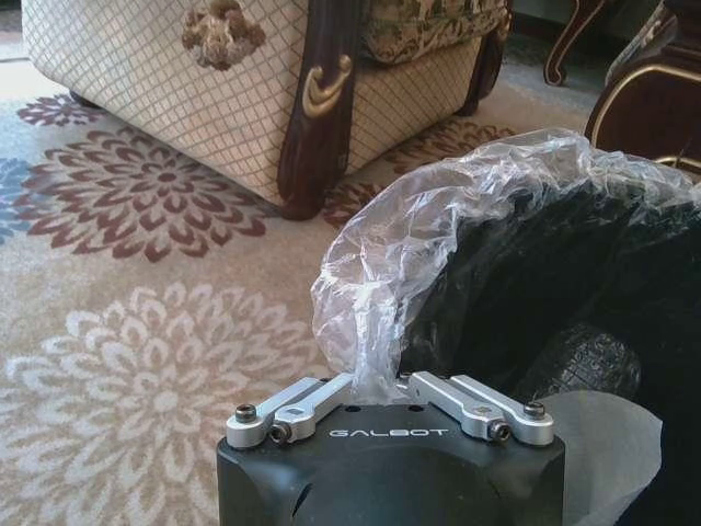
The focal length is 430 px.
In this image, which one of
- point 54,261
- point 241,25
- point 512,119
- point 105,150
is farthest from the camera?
point 512,119

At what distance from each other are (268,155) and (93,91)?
22.39 inches

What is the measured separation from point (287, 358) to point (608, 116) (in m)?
0.568

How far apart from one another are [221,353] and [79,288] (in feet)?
0.900

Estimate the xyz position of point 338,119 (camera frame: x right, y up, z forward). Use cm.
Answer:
(-3.1, 28.6, 82.0)

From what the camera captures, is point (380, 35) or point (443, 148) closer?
point (380, 35)

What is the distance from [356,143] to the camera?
0.934 m

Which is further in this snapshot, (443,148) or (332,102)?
(443,148)

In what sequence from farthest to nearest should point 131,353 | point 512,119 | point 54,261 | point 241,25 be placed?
1. point 512,119
2. point 54,261
3. point 131,353
4. point 241,25

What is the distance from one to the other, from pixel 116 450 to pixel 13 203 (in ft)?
2.004

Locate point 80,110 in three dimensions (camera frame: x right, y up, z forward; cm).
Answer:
(-74.5, 43.6, 116.0)

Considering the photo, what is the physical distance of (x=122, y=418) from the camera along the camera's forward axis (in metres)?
0.556

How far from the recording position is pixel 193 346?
0.650 meters

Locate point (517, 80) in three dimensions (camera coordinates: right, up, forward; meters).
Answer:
(0.678, 0.798, 1.809)

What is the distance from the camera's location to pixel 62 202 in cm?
86.4

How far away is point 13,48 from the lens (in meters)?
1.435

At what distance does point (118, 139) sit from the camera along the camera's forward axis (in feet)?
3.500

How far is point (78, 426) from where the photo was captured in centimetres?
54.0

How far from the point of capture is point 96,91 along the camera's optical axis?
0.999 meters

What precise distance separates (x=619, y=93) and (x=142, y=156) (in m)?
0.968

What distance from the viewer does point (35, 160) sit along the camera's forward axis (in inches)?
37.87

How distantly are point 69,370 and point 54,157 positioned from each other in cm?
62.9

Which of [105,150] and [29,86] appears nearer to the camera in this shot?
[105,150]
